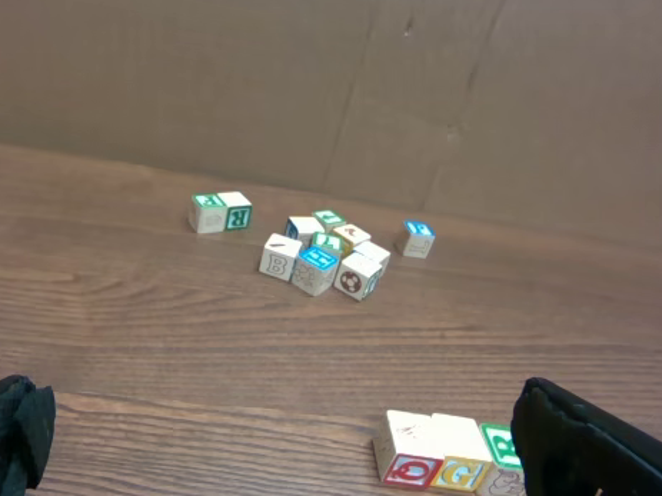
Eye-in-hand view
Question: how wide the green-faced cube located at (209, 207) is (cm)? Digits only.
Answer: 3.8

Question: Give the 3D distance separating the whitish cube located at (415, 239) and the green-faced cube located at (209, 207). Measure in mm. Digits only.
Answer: 232

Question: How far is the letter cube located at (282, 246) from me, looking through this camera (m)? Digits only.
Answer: 0.435

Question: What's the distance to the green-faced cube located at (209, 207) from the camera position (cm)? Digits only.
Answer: 47.6

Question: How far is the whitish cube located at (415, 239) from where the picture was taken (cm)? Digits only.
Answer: 52.2

